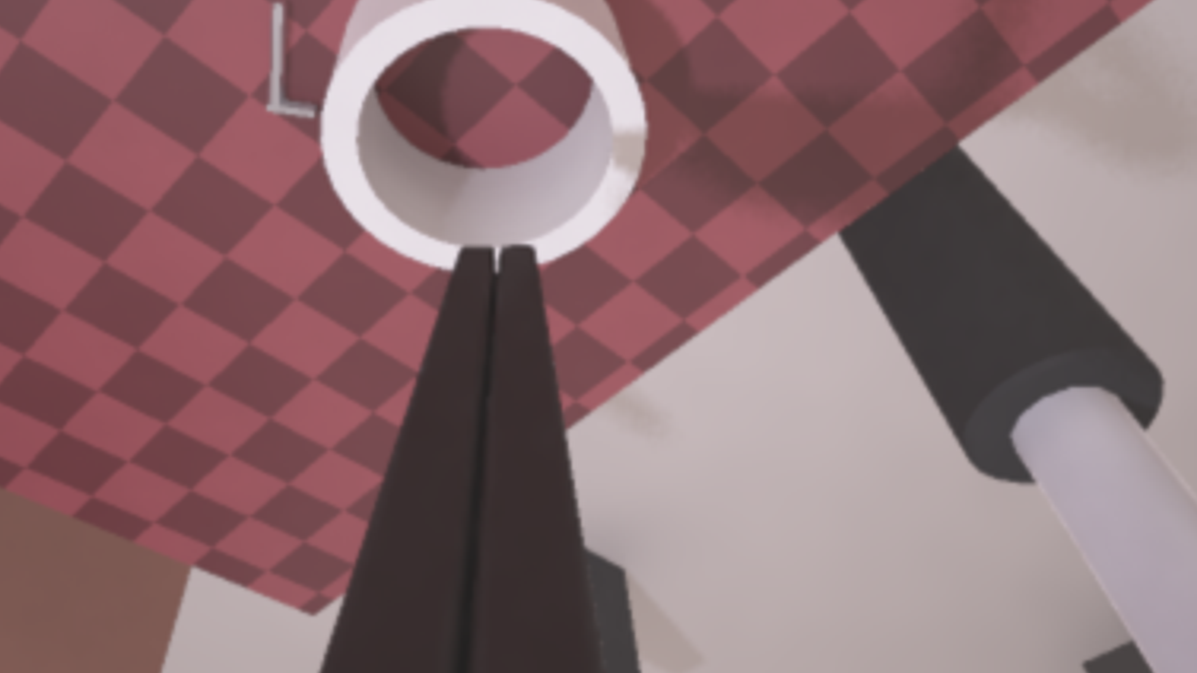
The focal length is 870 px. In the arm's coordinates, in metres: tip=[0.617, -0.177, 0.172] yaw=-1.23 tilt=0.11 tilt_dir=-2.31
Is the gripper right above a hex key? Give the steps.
Hex key: pixel (280, 65)
Going straight down, the gripper lands at: (488, 22)
Error right in the picture ~ -0.069 m
Error up in the picture ~ -0.011 m
Picture right, in the arm's axes = (cos(yaw), sin(yaw)) = (cos(-1.23), sin(-1.23)) = (0.334, -0.942)
Picture up, in the arm's axes = (-sin(yaw), cos(yaw)) = (0.942, 0.334)
Move = error right * picture right + error up * picture up = -0.069 * (0.334, -0.942) + (-0.011) * (0.942, 0.334) = (-0.033, 0.061) m
New position = tip + move = (0.617, -0.177) + (-0.033, 0.061) = (0.584, -0.116) m
Length of the move = sqrt((-0.033)**2 + 0.061**2) = 0.069 m
Lined up (within 0.02 m)? 0.069 >= 0.02, so no
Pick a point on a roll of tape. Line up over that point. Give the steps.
Roll of tape: pixel (481, 198)
Going straight down, the gripper lands at: (488, 22)
Error right in the picture ~ -0.005 m
Error up in the picture ~ -0.057 m
Picture right, in the arm's axes = (cos(yaw), sin(yaw)) = (cos(-1.23), sin(-1.23)) = (0.334, -0.942)
Picture up, in the arm's axes = (-sin(yaw), cos(yaw)) = (0.942, 0.334)
Move = error right * picture right + error up * picture up = -0.005 * (0.334, -0.942) + (-0.057) * (0.942, 0.334) = (-0.055, -0.014) m
New position = tip + move = (0.617, -0.177) + (-0.055, -0.014) = (0.562, -0.191) m
Length of the move = sqrt((-0.055)**2 + (-0.014)**2) = 0.057 m
Lined up before moving (within 0.02 m)? 0.057 >= 0.02, so no
